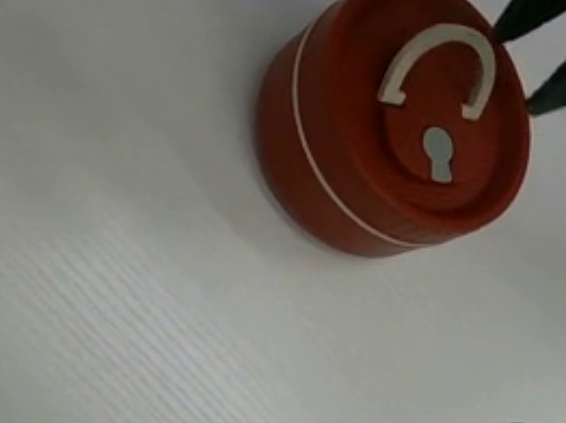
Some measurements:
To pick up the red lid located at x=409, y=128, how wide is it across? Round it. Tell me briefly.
Somewhere near 12 cm.
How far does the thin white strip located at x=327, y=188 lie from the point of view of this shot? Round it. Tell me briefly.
Roughly 35 cm from the viewpoint.
